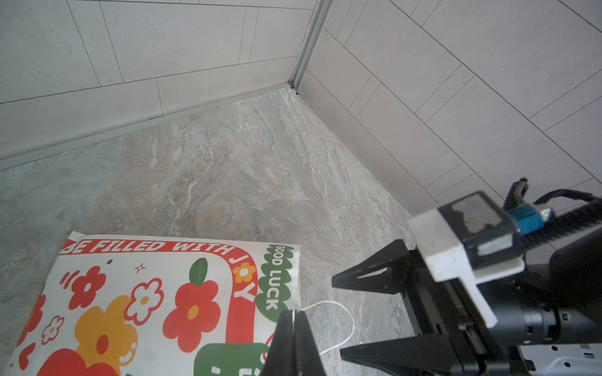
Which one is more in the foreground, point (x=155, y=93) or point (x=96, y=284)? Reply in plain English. Between point (x=155, y=93) and point (x=96, y=284), the one closer to the camera is point (x=96, y=284).
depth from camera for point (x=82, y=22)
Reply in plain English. From the viewpoint of this photo, point (x=82, y=22) is 307 mm away.
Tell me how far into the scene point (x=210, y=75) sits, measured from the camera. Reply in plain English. Point (x=210, y=75) sits 518 mm from the camera.
